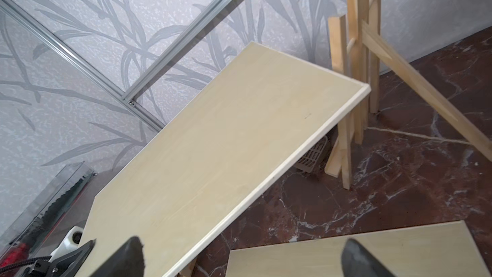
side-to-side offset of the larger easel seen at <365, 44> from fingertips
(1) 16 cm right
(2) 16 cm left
1
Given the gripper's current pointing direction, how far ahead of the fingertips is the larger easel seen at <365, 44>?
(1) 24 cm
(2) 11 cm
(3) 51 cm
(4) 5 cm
1
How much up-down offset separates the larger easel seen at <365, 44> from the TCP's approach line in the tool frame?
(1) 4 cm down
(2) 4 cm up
2
